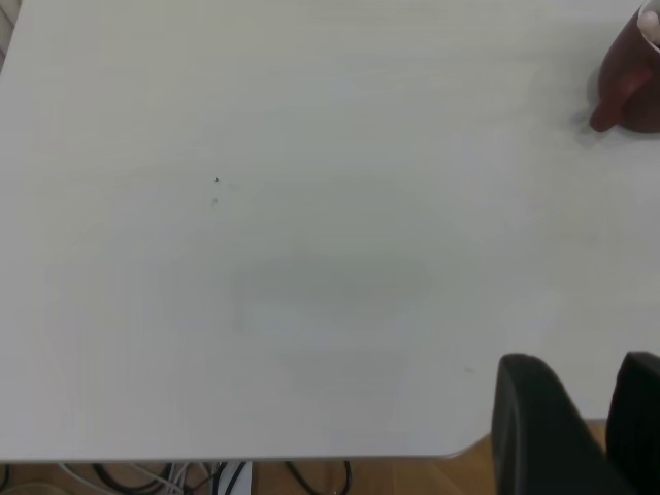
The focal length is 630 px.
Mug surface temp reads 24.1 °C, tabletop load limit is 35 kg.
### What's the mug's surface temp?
24.1 °C

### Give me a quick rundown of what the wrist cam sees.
Mostly a bare white tabletop with a few small dark marks on it. A dark red mug is partly cut off at the upper right, and black gripper fingers show at the lower right. Some cables and a brown wood-toned surface are visible past the table's near edge.

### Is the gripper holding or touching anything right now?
No, it doesn't appear to be holding anything.

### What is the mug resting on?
It's on the white tabletop.

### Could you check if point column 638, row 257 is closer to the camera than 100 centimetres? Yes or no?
yes

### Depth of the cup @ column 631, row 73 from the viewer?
49.6 centimetres

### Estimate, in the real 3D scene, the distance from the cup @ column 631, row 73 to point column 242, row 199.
32.6 centimetres

